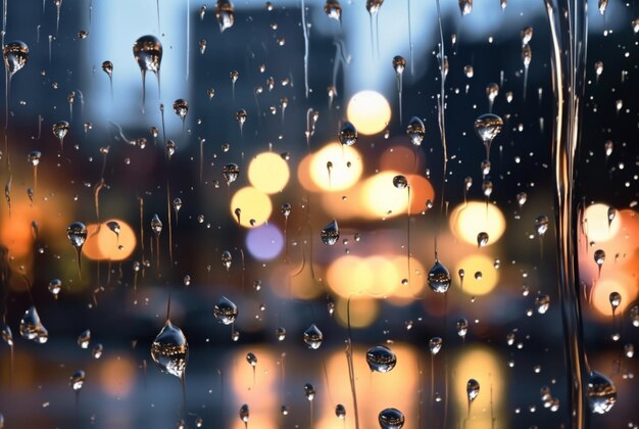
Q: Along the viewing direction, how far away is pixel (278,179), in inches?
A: 7.5 in
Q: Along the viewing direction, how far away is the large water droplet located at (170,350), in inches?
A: 6.3 in
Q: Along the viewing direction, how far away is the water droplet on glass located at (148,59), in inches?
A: 6.3 in
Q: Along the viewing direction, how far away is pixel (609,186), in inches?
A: 7.6 in
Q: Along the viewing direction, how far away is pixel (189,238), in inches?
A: 7.4 in
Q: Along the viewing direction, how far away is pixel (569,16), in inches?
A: 6.8 in
